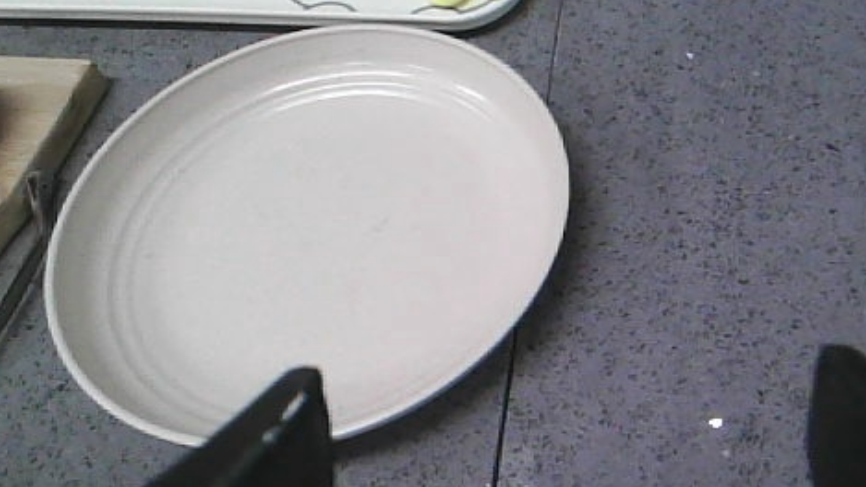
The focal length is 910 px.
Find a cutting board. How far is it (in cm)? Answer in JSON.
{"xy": [37, 104], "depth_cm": 41.1}
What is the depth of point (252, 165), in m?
0.396
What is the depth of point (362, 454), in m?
0.311
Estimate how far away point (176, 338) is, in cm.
34.4
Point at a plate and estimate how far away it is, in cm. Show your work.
Position in the image: (340, 201)
Endpoints: (50, 245), (564, 220)
Span in the image = √((564 − 50)² + (245 − 220)²) = 515 px
Real span ≈ 19.5 cm
Distance = focal length × real span / span in the image = 910 × 19.5 / 515 = 34.5 cm
